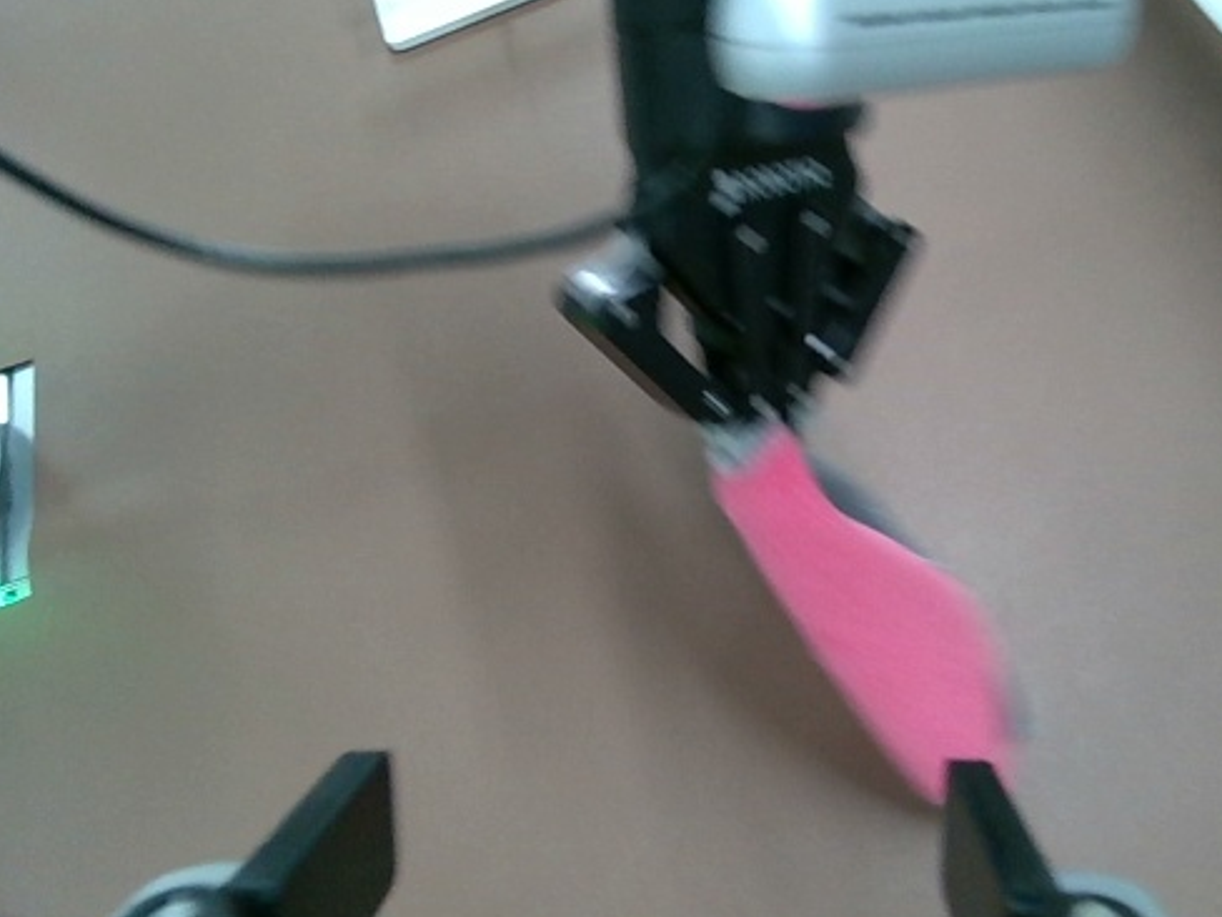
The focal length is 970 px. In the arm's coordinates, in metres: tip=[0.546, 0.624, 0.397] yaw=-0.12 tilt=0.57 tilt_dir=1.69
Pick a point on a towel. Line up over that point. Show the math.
Towel: at (875, 637)
Going straight down, the gripper lands at: (828, 843)
Gap right in the image ≈ 0.033 m
Gap up in the image ≈ 0.076 m
Image right, in the arm's axes = (cos(yaw), sin(yaw)) = (cos(-0.12), sin(-0.12)) = (0.993, -0.120)
Image up, in the arm's axes = (-sin(yaw), cos(yaw)) = (0.120, 0.993)
Move = gap right · image right + gap up · image up = 0.033 · (0.993, -0.120) + 0.076 · (0.120, 0.993) = (0.042, 0.072) m
New position = tip + move = (0.546, 0.624) + (0.042, 0.072) = (0.588, 0.696) m
Distance to move = √(0.042² + 0.072²) = 0.083 m
Already lined up (within 0.02 m)? 0.083 ≥ 0.02, so no
